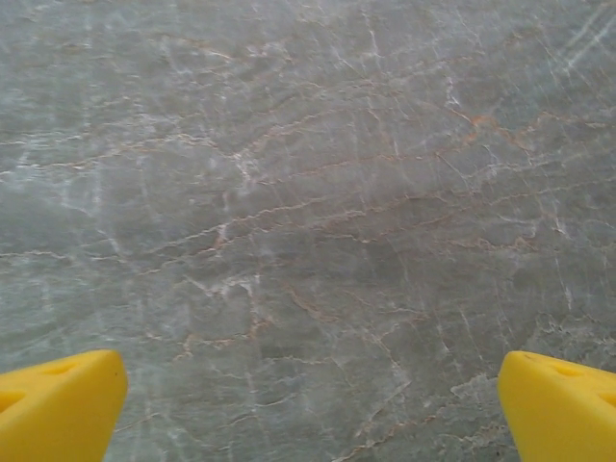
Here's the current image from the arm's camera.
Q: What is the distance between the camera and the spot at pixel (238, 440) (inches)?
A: 6.5 inches
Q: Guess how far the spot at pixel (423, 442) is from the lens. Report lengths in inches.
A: 6.7 inches
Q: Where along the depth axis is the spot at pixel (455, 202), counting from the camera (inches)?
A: 8.6 inches
